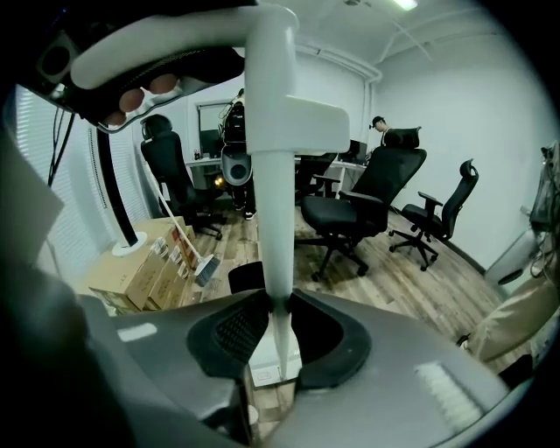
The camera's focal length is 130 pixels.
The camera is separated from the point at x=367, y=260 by 108.1 cm.
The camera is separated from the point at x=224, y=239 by 131.9 cm.
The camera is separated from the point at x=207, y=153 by 195.7 cm.
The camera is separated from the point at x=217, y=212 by 193.2 cm.
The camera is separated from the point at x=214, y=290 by 80.5 cm.
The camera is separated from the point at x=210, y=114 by 184.0 cm.
